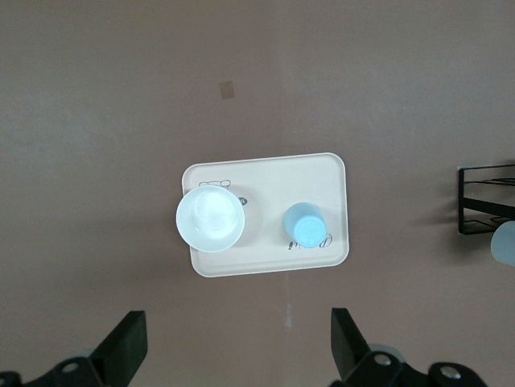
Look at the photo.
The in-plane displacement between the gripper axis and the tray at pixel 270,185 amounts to 1 inch right and 2 inches up.
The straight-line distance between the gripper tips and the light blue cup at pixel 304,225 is 14 inches.
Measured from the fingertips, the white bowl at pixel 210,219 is 17 inches away.
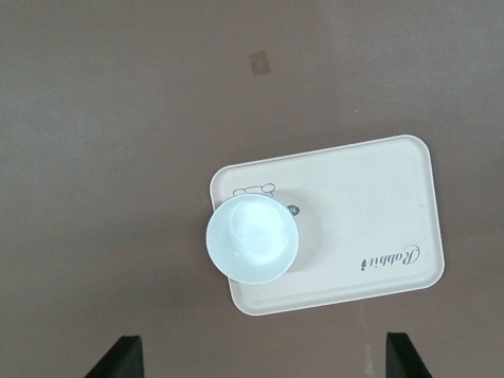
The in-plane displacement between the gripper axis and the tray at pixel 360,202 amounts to 4 inches right and 0 inches up.
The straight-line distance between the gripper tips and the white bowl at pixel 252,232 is 16 inches.
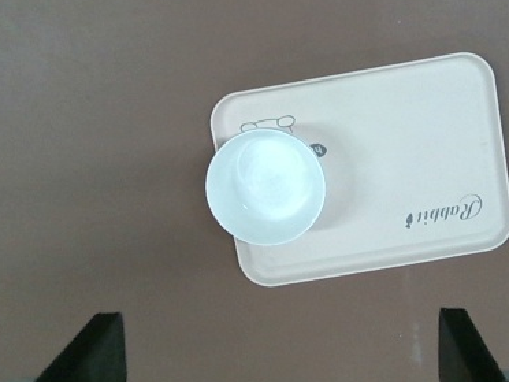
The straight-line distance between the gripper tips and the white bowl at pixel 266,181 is 16 inches.
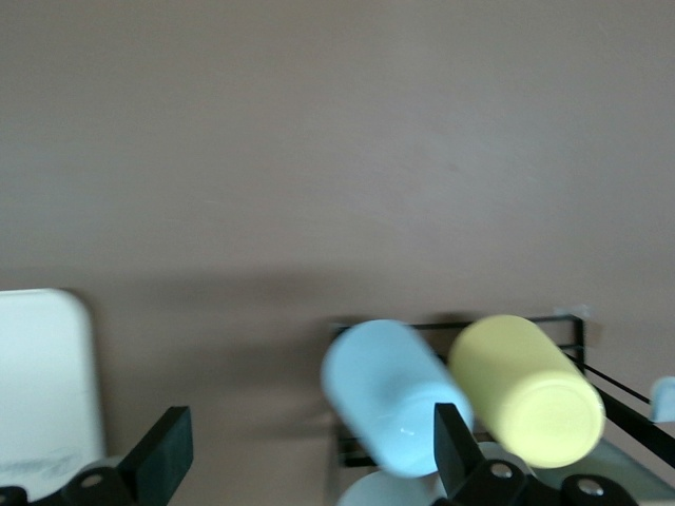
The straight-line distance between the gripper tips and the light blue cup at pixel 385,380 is 3 inches.
